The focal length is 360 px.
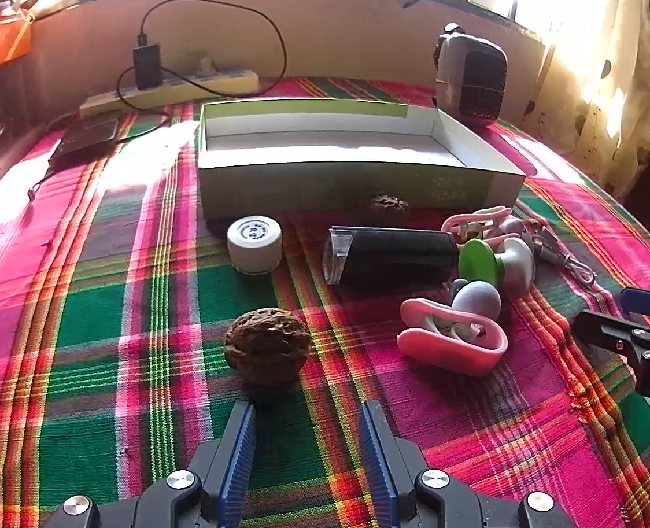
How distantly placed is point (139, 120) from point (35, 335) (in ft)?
1.094

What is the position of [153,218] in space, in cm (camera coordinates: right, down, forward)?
(-10.9, -3.2, 21.1)

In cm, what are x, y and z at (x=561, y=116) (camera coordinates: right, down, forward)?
(56.5, -38.0, 67.2)

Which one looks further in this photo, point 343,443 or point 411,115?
point 411,115

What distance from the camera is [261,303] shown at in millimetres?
165

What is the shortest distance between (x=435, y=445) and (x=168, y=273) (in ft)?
0.496

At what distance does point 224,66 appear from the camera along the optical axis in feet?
1.742

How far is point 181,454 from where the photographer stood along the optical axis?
106mm

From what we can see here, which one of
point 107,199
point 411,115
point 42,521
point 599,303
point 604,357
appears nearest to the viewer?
point 42,521

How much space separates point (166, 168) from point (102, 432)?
21.9 cm

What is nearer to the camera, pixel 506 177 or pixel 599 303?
pixel 599 303

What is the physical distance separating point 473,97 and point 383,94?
164 millimetres

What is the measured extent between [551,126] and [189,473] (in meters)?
0.954

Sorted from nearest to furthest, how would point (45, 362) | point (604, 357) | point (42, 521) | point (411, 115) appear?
point (42, 521) < point (45, 362) < point (604, 357) < point (411, 115)

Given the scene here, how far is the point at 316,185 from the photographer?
213 millimetres

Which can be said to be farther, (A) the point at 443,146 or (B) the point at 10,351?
(A) the point at 443,146

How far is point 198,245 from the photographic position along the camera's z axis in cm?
19.2

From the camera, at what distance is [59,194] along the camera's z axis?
0.775 ft

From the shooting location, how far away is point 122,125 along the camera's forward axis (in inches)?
14.34

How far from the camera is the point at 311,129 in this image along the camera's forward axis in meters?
0.335

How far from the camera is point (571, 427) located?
0.411 ft

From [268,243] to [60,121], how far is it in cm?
47.7

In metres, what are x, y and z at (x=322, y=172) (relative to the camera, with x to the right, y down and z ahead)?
(-0.001, -0.055, 0.208)
